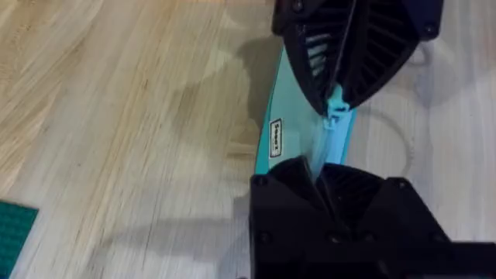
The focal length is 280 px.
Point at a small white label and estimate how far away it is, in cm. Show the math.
Position in the image: (277, 139)
Edge pixels: (275, 119), (275, 156)
Apparent size = 156 - 119 = 37 px
Physical size ≈ 2.9 cm
Distance from the camera = focal length * physical size / apparent size = 280 * 2.9 / 37 = 21.9 cm
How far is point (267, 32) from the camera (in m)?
0.326
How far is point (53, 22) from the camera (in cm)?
31.6
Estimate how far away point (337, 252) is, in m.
0.101
